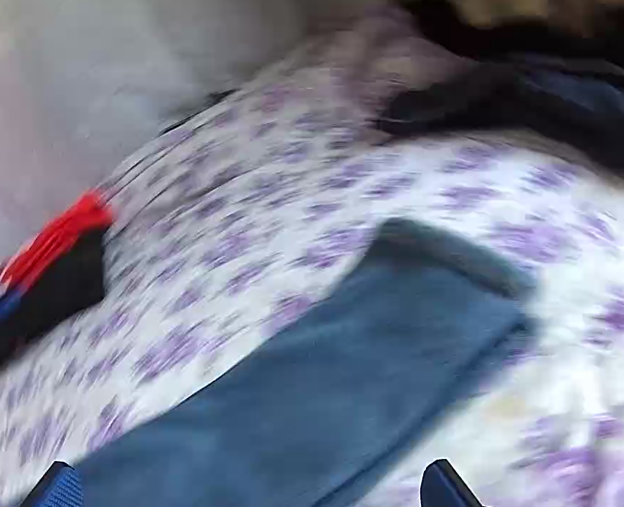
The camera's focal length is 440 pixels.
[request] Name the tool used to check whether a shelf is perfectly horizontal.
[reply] A spirit level
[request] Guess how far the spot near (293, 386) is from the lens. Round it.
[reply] 0.20 metres.
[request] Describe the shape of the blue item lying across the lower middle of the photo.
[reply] It is a long, roughly rectangular strip lying diagonally.
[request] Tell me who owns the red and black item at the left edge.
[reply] The photo can't show who owns it, so I can't tell.
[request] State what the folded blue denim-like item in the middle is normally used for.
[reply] Being worn as clothing
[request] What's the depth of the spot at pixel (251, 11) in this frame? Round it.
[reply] Roughly 0.80 metres from the viewpoint.
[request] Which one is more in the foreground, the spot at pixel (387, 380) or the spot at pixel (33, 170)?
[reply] The spot at pixel (387, 380).
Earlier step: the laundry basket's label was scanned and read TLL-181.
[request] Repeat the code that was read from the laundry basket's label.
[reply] The laundry basket's label read TLL-181.
